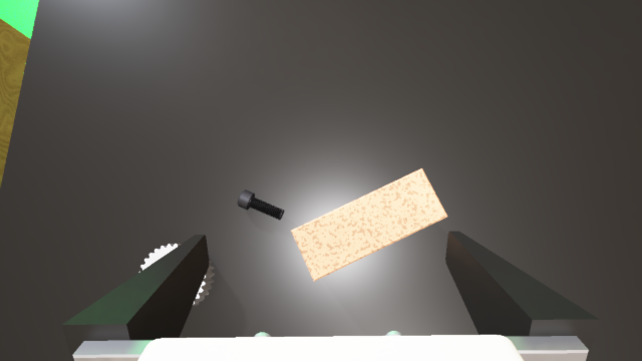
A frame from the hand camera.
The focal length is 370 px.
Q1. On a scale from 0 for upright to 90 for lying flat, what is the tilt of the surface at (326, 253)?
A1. roughly 90°

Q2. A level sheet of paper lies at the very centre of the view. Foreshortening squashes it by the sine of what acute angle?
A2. roughly 80°

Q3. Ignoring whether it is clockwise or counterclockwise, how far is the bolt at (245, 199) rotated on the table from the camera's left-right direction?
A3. roughly 23°

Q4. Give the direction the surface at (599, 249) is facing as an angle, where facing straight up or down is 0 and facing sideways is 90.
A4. roughly 0°

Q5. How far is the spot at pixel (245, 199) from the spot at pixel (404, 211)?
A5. roughly 10.8 cm

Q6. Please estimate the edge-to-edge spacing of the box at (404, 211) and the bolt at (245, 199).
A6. roughly 1.6 cm

